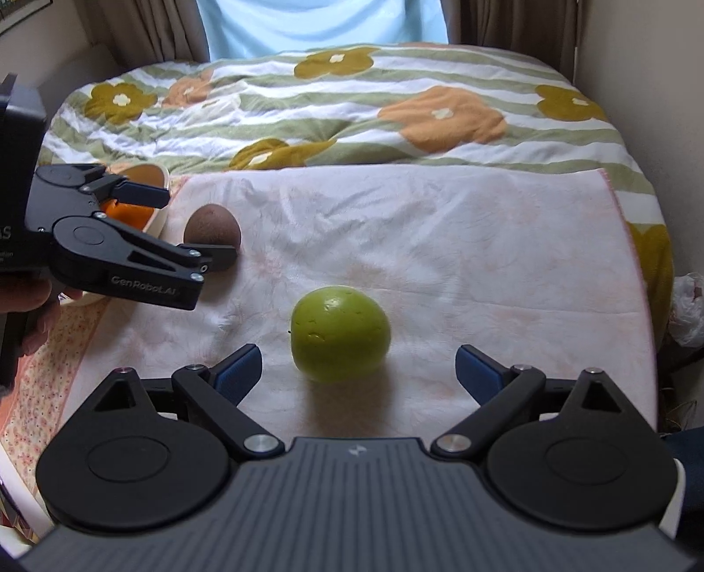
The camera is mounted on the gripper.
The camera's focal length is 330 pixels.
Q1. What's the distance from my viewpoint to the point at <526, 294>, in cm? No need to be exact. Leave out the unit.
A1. 20

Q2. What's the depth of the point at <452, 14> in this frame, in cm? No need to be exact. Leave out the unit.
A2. 96

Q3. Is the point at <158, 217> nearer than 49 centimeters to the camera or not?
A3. Yep.

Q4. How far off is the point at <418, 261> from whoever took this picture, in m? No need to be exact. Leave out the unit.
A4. 0.23

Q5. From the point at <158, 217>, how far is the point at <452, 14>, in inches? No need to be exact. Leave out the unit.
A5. 52

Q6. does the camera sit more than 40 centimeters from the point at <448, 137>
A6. Yep.

